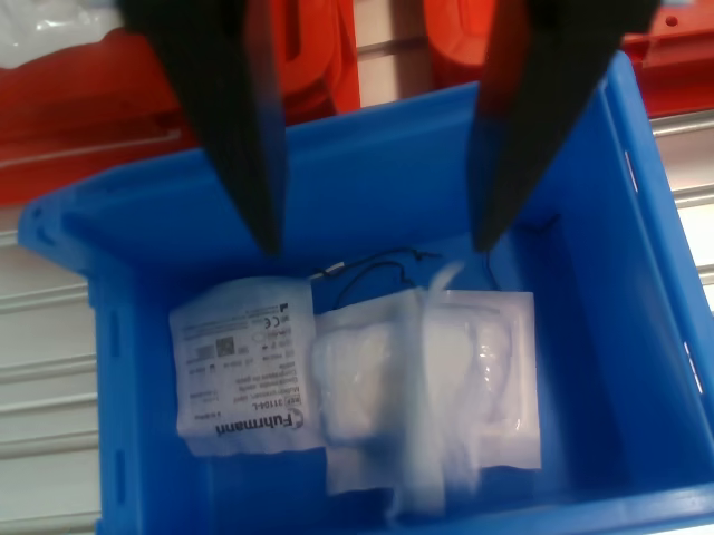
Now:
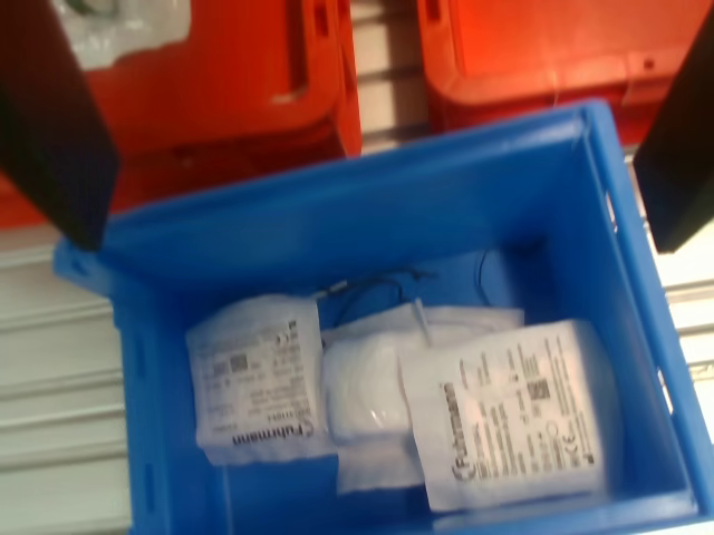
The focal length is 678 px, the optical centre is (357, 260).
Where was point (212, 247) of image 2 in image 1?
[192, 218]
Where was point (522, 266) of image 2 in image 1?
[533, 248]
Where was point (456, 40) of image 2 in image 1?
[463, 0]
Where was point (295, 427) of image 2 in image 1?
[283, 417]
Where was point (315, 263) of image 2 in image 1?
[307, 241]
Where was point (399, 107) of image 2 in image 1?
[403, 81]
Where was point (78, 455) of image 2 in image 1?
[57, 444]
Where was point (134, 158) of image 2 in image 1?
[115, 126]
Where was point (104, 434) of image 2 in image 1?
[84, 422]
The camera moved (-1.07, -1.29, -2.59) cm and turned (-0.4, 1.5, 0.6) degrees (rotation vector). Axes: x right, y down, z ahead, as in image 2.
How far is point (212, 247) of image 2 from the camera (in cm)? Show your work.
Match in image 1: (192, 218)
Lens distortion: small
With the camera's turn undone = (192, 218) rotated by (0.4, -1.5, -0.6) degrees = (173, 215)
Disparity in x = 173 - 212 = -39 px
Pixels from centre = 173 - 357 = -184 px
Depth = (focal length · move right - pixels from centre · move ahead) / disparity = (678 · (-1.07) - (-184) · (-2.59)) / (-39) = (-725.46 - 476.56) / (-39) = -1202.02 / (-39) = 30.8 cm
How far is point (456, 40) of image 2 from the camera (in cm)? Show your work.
Match in image 1: (463, 0)
Lens distortion: small
With the camera's turn undone = (463, 0) rotated by (0.4, -1.5, -0.6) degrees = (442, -5)
Disparity in y = -5 - 40 = -45 px
Pixels from centre = -5 - 260 = -265 px
Depth = (focal length · move down - pixels from centre · move ahead) / disparity = (678 · (-1.29) - (-265) · (-2.59)) / (-45) = (-874.62 - 686.35) / (-45) = -1560.97 / (-45) = 34.7 cm
